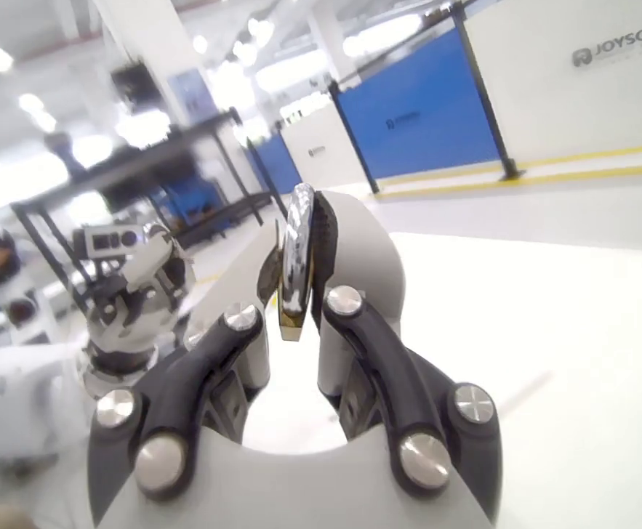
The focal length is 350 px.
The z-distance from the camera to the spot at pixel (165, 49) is 2.45 meters.
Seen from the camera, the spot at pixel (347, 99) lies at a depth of 3.16 meters.
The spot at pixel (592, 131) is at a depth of 1.85 meters.
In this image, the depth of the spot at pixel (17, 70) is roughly 3.53 meters.
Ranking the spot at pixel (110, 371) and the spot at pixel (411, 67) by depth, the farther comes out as the spot at pixel (411, 67).
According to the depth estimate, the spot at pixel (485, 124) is 2.31 meters from the camera.
